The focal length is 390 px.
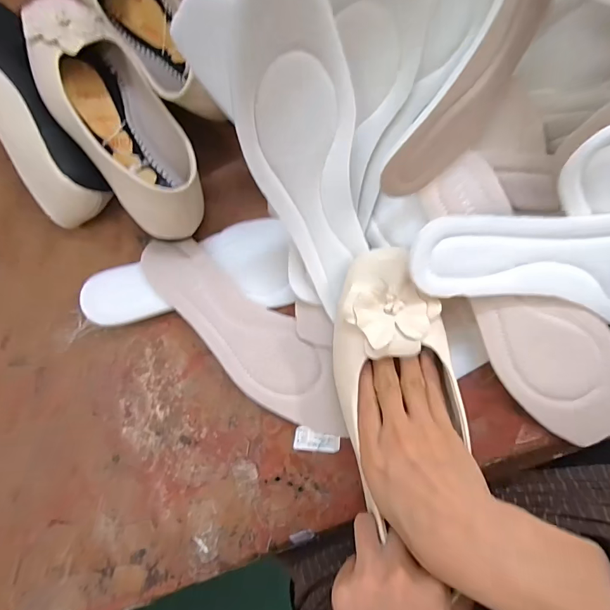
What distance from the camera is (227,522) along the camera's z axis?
340 millimetres

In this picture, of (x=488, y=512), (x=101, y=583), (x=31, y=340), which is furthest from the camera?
(x=31, y=340)

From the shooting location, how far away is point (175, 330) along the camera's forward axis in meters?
0.369

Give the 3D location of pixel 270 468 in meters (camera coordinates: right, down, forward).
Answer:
(-0.030, 0.144, 0.338)

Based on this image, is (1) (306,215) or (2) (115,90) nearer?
(1) (306,215)

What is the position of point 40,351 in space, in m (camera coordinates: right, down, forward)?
(-0.266, 0.047, 0.392)

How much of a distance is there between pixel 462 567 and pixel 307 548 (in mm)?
234

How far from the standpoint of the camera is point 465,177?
28.7cm

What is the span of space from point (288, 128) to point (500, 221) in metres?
0.155

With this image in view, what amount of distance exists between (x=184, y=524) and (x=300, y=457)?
0.124 metres

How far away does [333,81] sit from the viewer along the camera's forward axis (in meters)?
0.252

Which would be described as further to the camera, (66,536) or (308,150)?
(66,536)

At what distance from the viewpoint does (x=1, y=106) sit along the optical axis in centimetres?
35.5

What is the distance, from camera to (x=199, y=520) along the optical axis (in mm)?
346

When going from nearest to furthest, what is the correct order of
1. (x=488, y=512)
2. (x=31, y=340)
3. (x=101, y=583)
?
(x=488, y=512), (x=101, y=583), (x=31, y=340)

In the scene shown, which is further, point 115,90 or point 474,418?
point 115,90

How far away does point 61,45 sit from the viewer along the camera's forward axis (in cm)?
33.7

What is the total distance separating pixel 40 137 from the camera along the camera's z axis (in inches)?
13.67

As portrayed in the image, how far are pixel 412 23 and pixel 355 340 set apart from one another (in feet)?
0.682

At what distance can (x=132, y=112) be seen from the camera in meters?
0.383

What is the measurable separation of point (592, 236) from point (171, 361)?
1.165ft

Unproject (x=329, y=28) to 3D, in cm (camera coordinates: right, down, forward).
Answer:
(1.5, -16.3, 23.1)

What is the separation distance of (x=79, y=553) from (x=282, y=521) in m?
0.196
